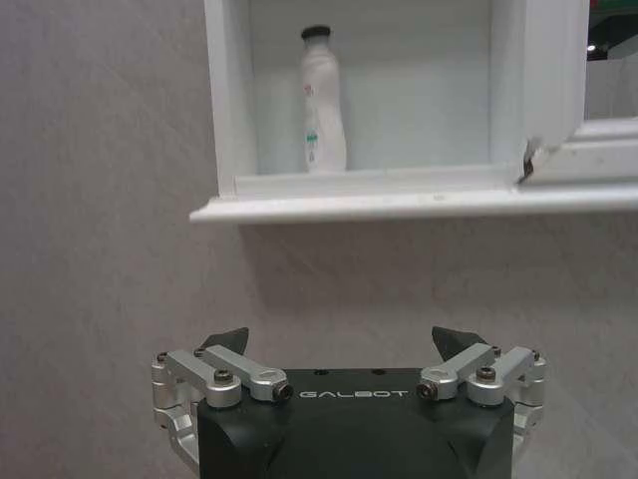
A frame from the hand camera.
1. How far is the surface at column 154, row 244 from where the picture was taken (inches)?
It's 20.1 inches away.
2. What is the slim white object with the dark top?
A bottle
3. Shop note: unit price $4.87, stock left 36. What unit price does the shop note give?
The unit price is $4.87.
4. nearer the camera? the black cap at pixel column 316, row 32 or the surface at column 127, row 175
I'd say the black cap at pixel column 316, row 32.
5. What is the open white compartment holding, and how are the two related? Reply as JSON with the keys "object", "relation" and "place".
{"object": "white bottle", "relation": "in", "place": "open white compartment"}
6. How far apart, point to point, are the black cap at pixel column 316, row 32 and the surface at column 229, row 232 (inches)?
approx 9.8 inches
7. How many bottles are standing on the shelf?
One bottle
